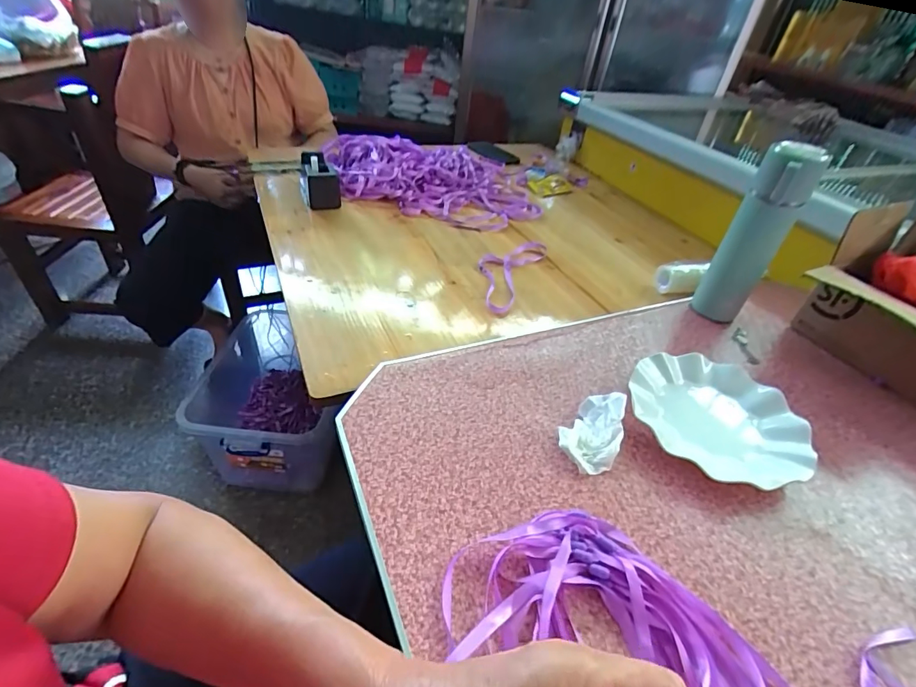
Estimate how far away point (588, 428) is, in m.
0.45
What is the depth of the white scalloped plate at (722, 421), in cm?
50.9
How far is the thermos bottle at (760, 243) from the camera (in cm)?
61.0
